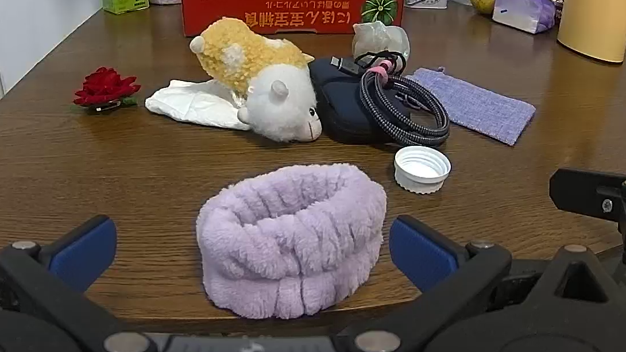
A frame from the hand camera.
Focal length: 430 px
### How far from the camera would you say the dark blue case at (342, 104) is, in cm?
~34.7 centimetres

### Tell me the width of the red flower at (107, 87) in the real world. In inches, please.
~2.2 inches

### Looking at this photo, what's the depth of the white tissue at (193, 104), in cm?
~38.4 centimetres

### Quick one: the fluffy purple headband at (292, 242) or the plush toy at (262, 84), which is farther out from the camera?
The plush toy

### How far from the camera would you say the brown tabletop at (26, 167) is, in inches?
~12.3 inches

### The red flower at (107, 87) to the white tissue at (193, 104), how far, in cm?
~8.4 centimetres

